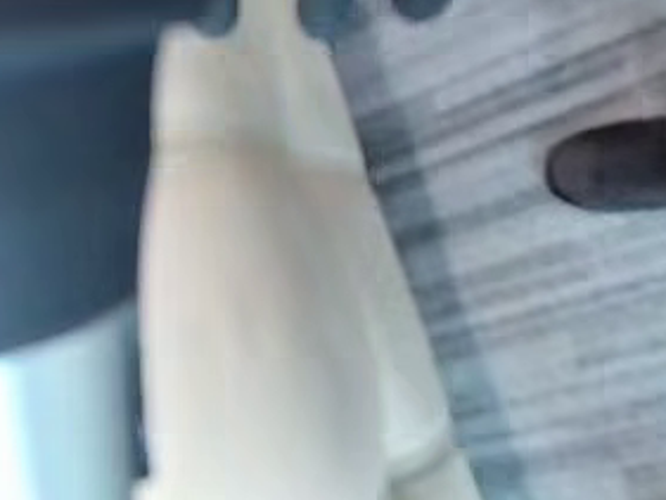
- Depth-wise, which is further back, the point at (238,434) or the point at (370,430)? Answer in a sentence.
- The point at (370,430) is the more distant one.
- nearer the camera? the point at (233,318) or the point at (434,5)
Answer in a sentence.
- The point at (434,5) is nearer.
- I want to know how far the point at (242,202) is from the camera. Roughly is fine. Answer in a sentence.
- It's about 30 cm away.
- Give me the depth of the point at (541,178). Roughly is fine. Tell me briefly.
- Depth: 58 cm.
